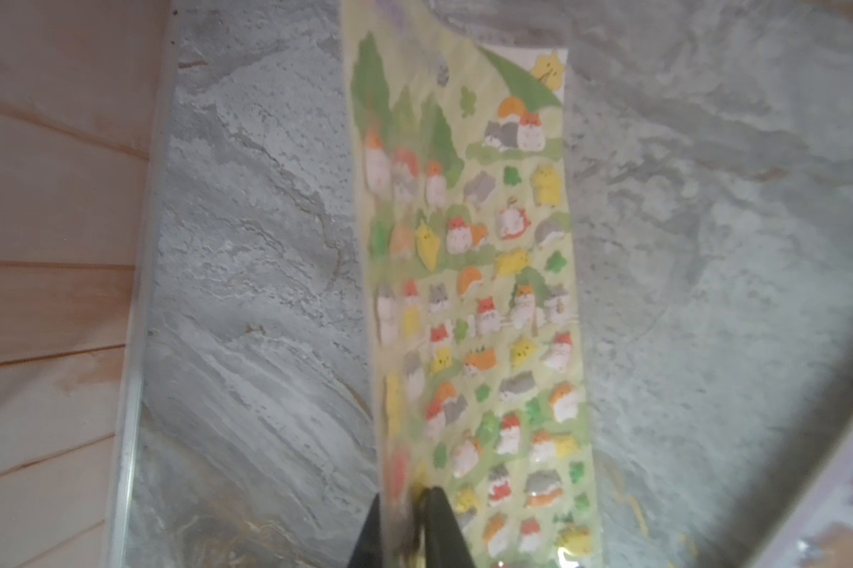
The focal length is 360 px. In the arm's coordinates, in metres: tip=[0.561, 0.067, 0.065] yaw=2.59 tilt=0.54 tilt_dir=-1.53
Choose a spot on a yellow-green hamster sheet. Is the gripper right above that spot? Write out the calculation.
Yellow-green hamster sheet: pixel (506, 306)
Spot straight below the gripper: (409, 505)
Error right in the image ≈ 0.022 m
Error up in the image ≈ 0.048 m
Image right, in the arm's axes = (cos(yaw), sin(yaw)) = (cos(2.59), sin(2.59)) = (-0.852, 0.524)
Image up, in the arm's axes = (-sin(yaw), cos(yaw)) = (-0.524, -0.852)
Move = error right × image right + error up × image up = 0.022 × (-0.852, 0.524) + 0.048 × (-0.524, -0.852) = (-0.044, -0.029) m
Goal = tip + move = (0.561, 0.067) + (-0.044, -0.029) = (0.517, 0.038) m
Distance to move = √((-0.044)² + (-0.029)²) = 0.053 m
Lined up (within 0.02 m)? 0.053 ≥ 0.02, so no
